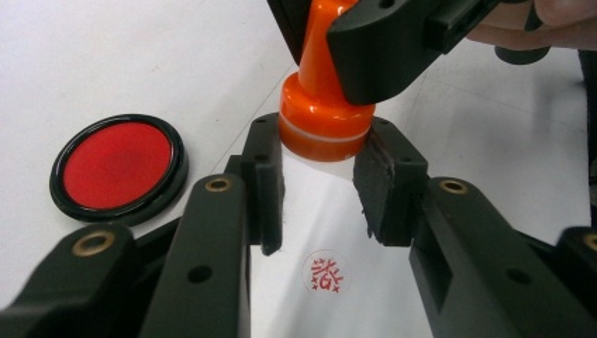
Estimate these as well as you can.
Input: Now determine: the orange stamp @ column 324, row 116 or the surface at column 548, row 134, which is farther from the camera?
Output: the surface at column 548, row 134
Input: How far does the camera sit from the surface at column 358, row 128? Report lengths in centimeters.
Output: 8.6 centimeters
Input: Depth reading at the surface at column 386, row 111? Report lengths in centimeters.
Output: 20.6 centimeters
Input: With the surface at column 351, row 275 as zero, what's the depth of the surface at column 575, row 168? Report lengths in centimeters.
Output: 3.8 centimeters
